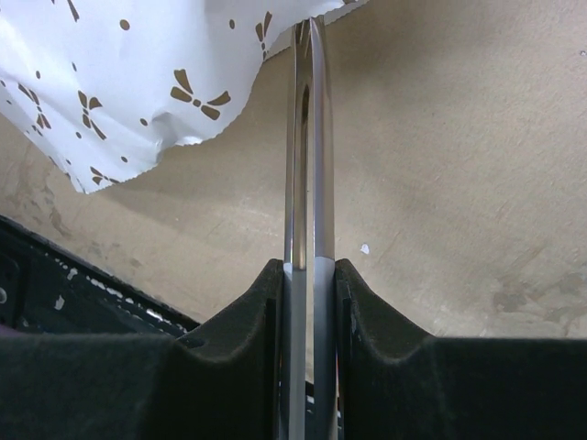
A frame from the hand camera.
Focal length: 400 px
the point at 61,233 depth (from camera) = 11.8 inches.
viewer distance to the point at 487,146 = 7.5 inches.
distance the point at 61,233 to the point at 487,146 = 11.5 inches.
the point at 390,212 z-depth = 8.4 inches.
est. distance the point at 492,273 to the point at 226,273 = 6.2 inches.
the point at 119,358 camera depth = 1.4 inches.
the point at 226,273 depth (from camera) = 10.1 inches.
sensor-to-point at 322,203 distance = 5.0 inches.
